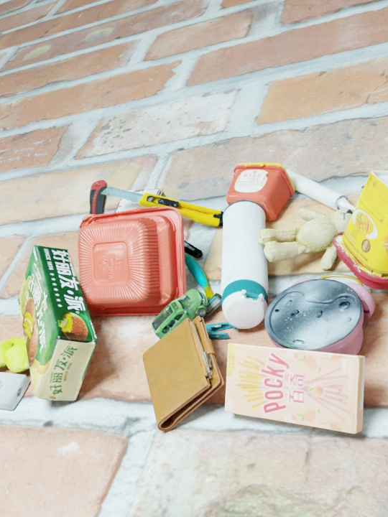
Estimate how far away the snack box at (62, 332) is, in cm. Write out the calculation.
Edge pixels: (46, 246), (69, 401)
True size ≈ 23.4 cm
Size in the image = √((69 − 46)² + (401 − 246)²) = 157 px
Focal length ≈ 660 px
Distance = focal length × true size ÷ size in the image = 660 × 23.4 ÷ 157 = 98.4 cm
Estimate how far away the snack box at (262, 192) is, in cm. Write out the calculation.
Edge pixels: (228, 190), (295, 190)
True size ≈ 10.9 cm
Size in the image = 295 − 228 = 67 px
Distance = focal length × true size ÷ size in the image = 660 × 10.9 ÷ 67 = 107.4 cm
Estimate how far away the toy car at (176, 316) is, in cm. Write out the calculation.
Edge pixels: (152, 327), (206, 298)
True size ≈ 8.8 cm
Size in the image = √((206 − 152)² + (327 − 298)²) = 61 px
Distance = focal length × true size ÷ size in the image = 660 × 8.8 ÷ 61 = 95.2 cm
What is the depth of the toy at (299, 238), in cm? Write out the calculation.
Edge pixels: (258, 232), (343, 232)
True size ≈ 12.0 cm
Size in the image = 343 − 258 = 85 px
Distance = focal length × true size ÷ size in the image = 660 × 12.0 ÷ 85 = 93.2 cm
